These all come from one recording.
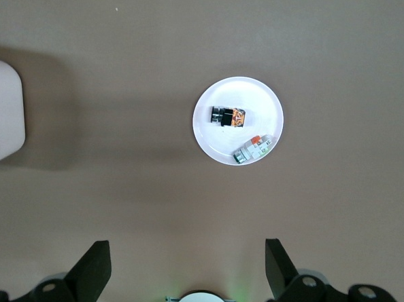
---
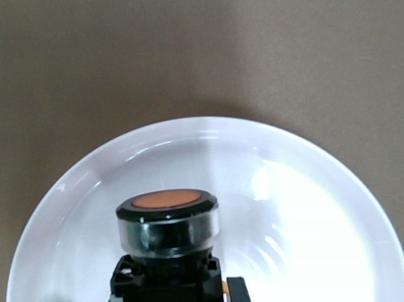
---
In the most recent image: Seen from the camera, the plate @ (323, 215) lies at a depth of 18cm.
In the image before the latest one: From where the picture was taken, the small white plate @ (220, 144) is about 56cm away.
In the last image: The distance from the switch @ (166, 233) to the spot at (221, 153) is 7cm.
